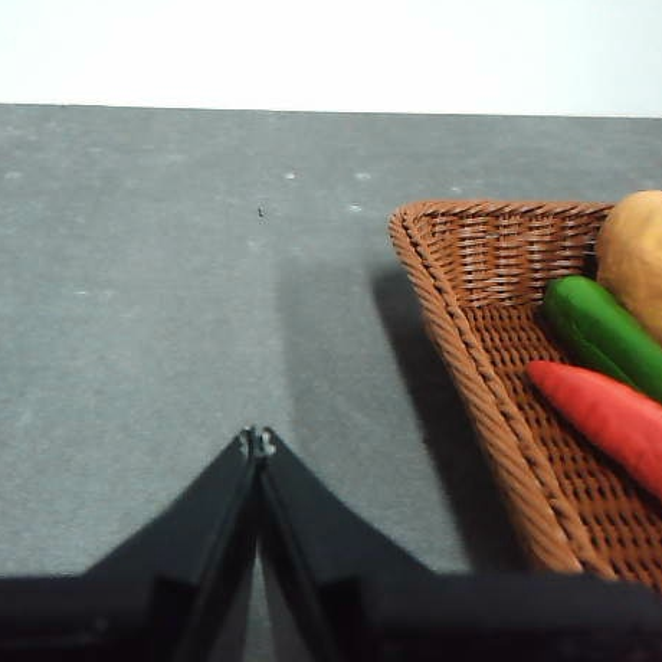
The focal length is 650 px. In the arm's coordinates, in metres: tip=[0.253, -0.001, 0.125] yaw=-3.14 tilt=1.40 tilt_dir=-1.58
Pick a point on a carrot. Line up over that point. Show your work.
Carrot: pixel (659, 446)
Spot straight below the gripper: below the image
Offset right in the image ~ 0.158 m
Offset up in the image ~ 0.092 m
Image right, in the arm's axes = (cos(yaw), sin(yaw)) = (cos(-3.14), sin(-3.14)) = (-1.000, -0.002)
Image up, in the arm's axes = (-sin(yaw), cos(yaw)) = (0.002, -1.000)
Move = offset right * image right + offset up * image up = 0.158 * (-1.000, -0.002) + 0.092 * (0.002, -1.000) = (-0.158, -0.092) m
New position = tip + move = (0.253, -0.001) + (-0.158, -0.092) = (0.095, -0.093) m
Length of the move = sqrt((-0.158)**2 + (-0.092)**2) = 0.183 m
Already lined up (within 0.02 m)? 0.183 >= 0.02, so no
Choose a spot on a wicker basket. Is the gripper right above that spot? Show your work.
Wicker basket: pixel (481, 259)
Spot straight below the gripper: below the image
Offset right in the image ~ 0.134 m
Offset up in the image ~ 0.246 m
Image right, in the arm's axes = (cos(yaw), sin(yaw)) = (cos(-3.14), sin(-3.14)) = (-1.000, -0.002)
Image up, in the arm's axes = (-sin(yaw), cos(yaw)) = (0.002, -1.000)
Move = offset right * image right + offset up * image up = 0.134 * (-1.000, -0.002) + 0.246 * (0.002, -1.000) = (-0.134, -0.246) m
New position = tip + move = (0.253, -0.001) + (-0.134, -0.246) = (0.119, -0.247) m
Length of the move = sqrt((-0.134)**2 + (-0.246)**2) = 0.280 m
Lined up (within 0.02 m)? 0.280 >= 0.02, so no
